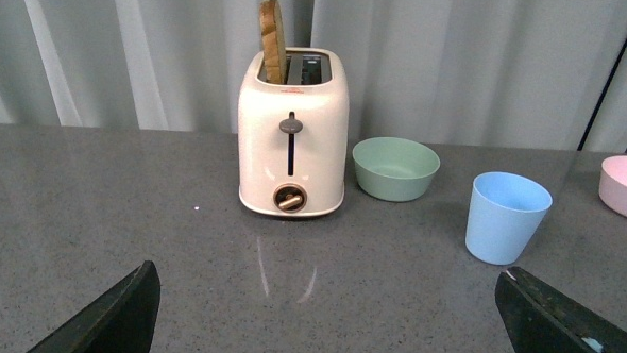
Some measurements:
### How far to go forward till I'm level with the cream toaster? A rough figure will do.
Approximately 347 mm.

